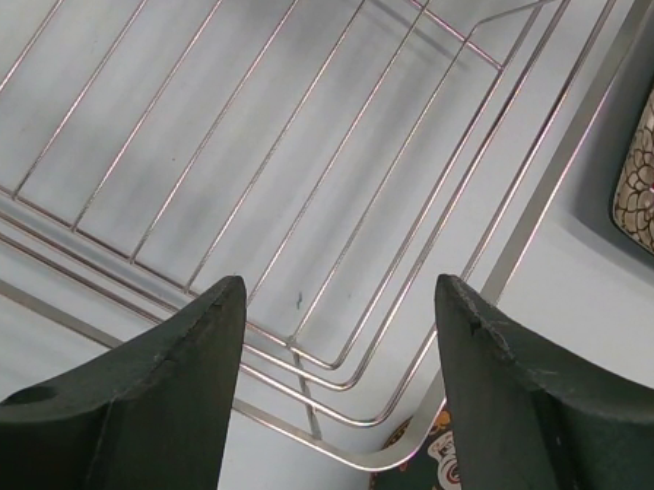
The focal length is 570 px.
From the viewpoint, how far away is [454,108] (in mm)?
339

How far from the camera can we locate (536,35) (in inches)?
13.74

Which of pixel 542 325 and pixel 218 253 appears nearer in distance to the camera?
pixel 218 253

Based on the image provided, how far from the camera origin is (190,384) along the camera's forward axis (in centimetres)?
10.1

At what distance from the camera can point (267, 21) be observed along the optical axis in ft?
1.01

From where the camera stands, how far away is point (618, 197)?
34.1 cm

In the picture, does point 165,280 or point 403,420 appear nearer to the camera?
point 165,280

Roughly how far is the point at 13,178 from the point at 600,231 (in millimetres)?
347

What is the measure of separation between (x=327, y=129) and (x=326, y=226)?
5.5cm

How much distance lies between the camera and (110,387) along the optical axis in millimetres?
82

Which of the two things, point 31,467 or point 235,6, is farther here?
point 235,6

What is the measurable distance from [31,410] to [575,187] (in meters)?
0.36

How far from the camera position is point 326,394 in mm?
329

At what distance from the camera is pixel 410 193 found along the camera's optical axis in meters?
0.34

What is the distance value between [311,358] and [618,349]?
0.693 ft

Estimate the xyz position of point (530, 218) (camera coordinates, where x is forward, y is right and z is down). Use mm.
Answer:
(240, 87, -12)

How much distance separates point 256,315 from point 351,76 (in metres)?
0.14

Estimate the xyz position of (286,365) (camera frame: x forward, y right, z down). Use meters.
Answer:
(0.308, -0.021, 0.064)

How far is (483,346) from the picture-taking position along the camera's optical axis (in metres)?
0.10

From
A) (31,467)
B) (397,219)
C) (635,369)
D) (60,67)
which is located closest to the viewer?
(31,467)

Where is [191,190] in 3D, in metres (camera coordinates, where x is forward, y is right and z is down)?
(0.305, -0.072, -0.029)

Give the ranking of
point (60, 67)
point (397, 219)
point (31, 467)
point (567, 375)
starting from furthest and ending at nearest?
point (397, 219)
point (60, 67)
point (567, 375)
point (31, 467)
